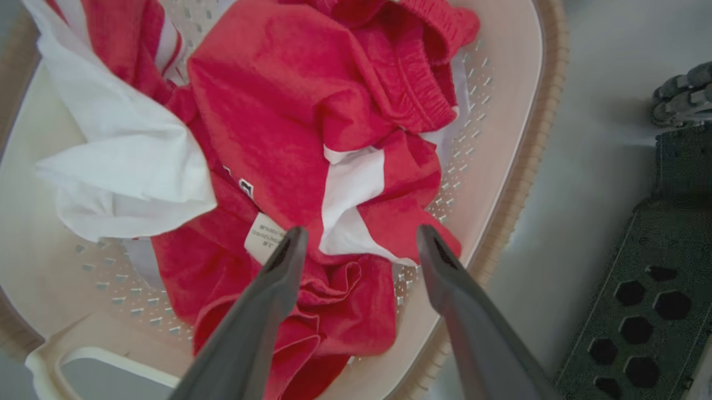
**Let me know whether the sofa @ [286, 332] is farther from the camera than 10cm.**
No sofa in this image

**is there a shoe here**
No

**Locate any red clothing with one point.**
[278, 111]

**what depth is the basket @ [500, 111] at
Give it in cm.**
About 16.3cm

